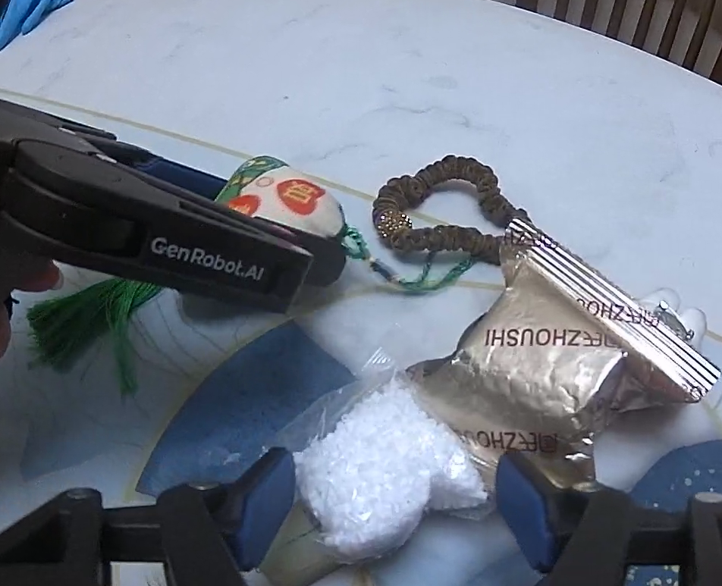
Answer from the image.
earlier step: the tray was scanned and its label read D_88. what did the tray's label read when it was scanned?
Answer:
it read D_88
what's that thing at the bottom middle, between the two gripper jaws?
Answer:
it's a small clear plastic bag filled with white granules or flakes.
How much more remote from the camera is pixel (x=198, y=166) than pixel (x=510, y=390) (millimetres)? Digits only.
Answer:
135
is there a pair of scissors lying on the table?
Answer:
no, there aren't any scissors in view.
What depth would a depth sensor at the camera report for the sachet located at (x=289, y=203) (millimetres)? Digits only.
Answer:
221
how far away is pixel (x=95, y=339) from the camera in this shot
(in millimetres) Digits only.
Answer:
230
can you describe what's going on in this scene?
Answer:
a few small items are spread out on a white marble-look table with blue and gold shapes on it, including a gold foil packet, a clear bag of white bits, a brown bracelet and a tasselled ornament. a black gripper reaches in from the left over the ornament, and another pair of gripper jaws shows along the bottom edge.
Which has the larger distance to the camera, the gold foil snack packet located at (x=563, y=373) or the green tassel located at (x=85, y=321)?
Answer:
green tassel
